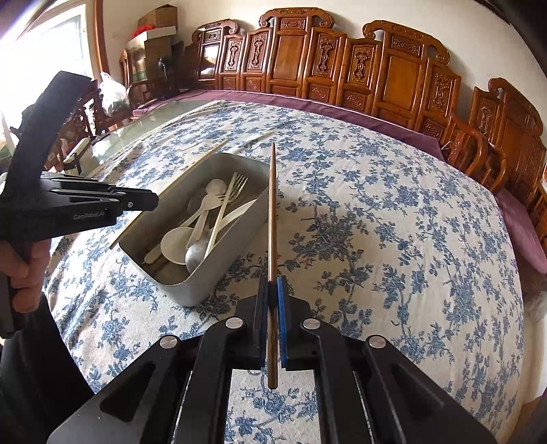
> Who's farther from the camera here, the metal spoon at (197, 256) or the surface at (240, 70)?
the surface at (240, 70)
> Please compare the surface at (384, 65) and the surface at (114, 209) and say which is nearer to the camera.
the surface at (114, 209)
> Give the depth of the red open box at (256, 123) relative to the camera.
not visible
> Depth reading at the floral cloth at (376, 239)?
267mm
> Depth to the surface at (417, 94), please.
755mm
